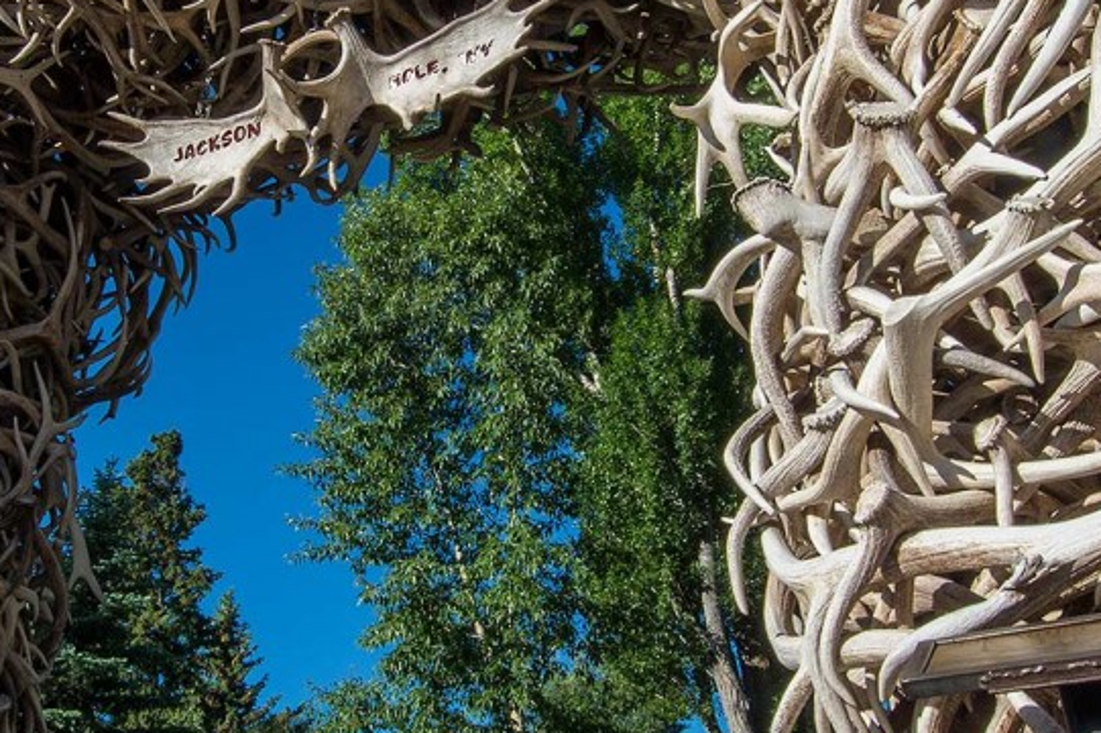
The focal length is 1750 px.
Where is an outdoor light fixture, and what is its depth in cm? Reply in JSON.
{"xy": [1091, 668], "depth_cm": 195.8}
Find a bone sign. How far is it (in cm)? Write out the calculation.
Position in the image: (328, 104)
Opposite edges: (147, 172), (542, 5)
Size in the image = sqrt((542 - 147)**2 + (172 - 5)**2) = 429 px
Actual size ~ 99.3 cm
Distance from the camera = focal length * actual size / size in the image = 1750 * 99.3 / 429 = 405.1 cm
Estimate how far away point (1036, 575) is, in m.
2.16
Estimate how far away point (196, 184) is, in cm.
421.0
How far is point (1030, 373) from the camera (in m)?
2.33
